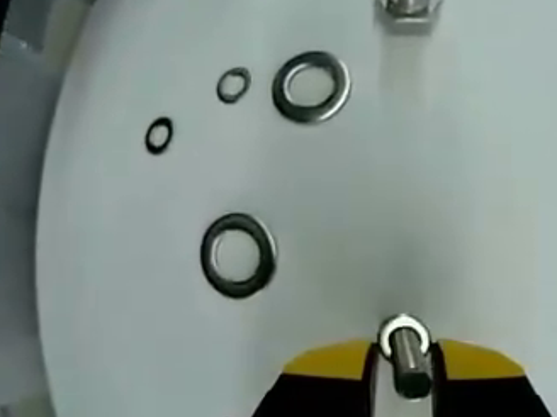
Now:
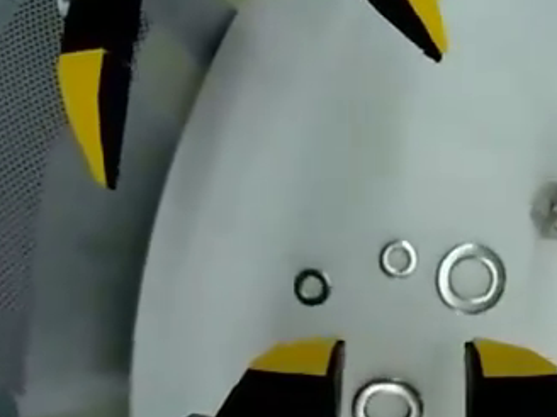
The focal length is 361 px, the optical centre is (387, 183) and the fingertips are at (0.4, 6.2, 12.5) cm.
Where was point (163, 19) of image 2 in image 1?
out of view
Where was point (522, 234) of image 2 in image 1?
[366, 37]
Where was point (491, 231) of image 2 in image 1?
[331, 37]
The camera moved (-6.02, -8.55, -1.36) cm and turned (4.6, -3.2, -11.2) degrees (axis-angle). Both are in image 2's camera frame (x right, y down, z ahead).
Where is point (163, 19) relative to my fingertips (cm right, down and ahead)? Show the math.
In image 1: out of view, so can't triangulate
Estimated depth ≈ 18.4 cm
Right of the camera ≈ -14.6 cm
Down from the camera ≈ -10.7 cm
Offset = (right, down, depth) − fingertips = (-14.6, -10.7, 18.4) − (0.4, 6.2, 12.5) = (-15.0, -16.9, 5.9) cm
Between the fingers? no
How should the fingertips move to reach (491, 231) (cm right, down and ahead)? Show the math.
In image 1: (331, 37)
Lens distortion: small
With the camera's turn undone = (331, 37) rotated by (-4.6, 3.2, 11.2) degrees = (378, 64)
Shift in y = 64 − 231 = -167 px
Pixels from centre = 64 − 183 = -119 px
Depth = (focal length × move down − pixels from centre × move ahead) / shift = (361 × (-8.55) − (-119) × (-1.36)) / (-167) = (-3086.55 − 161.84) / (-167) = -3248.39 / (-167) = 19.5 cm
Right of the camera ≈ 5.8 cm
Down from the camera ≈ 2.7 cm
Offset = (right, down, depth) − fingertips = (5.8, 2.7, 19.5) − (0.4, 6.2, 12.5) = (5.4, -3.5, 7.0) cm
Between the fingers? no
